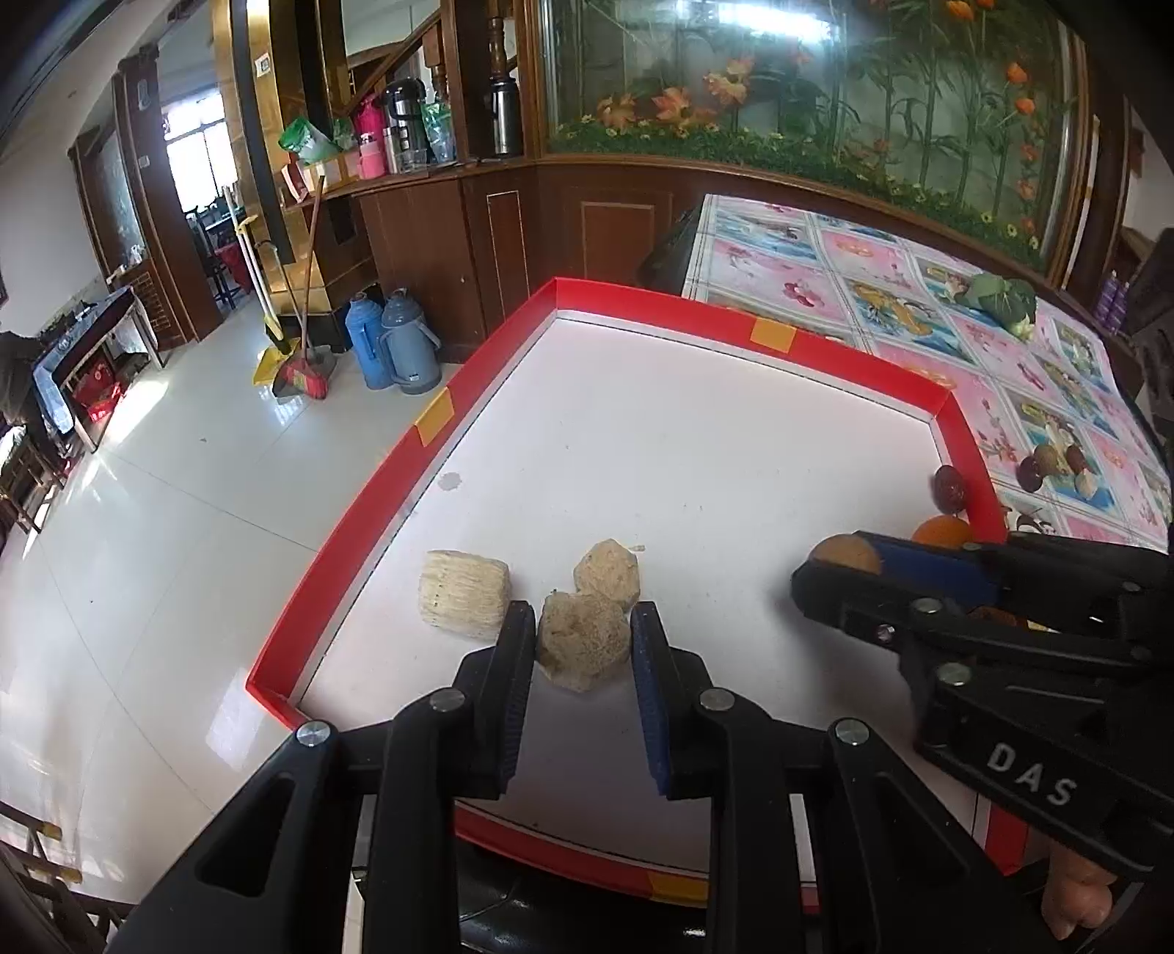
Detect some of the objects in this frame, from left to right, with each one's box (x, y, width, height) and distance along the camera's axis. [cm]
1. red and white tray: [247, 278, 778, 625]; 19.6 cm
2. yellow dustpan: [252, 338, 48, 49]; 169.0 cm
3. broom: [279, 182, 49, 218]; 153.5 cm
4. blue thermos: [345, 293, 49, 97]; 133.1 cm
5. pink bottle: [360, 132, 27, 48]; 110.3 cm
6. blue thermos: [380, 288, 61, 106]; 137.9 cm

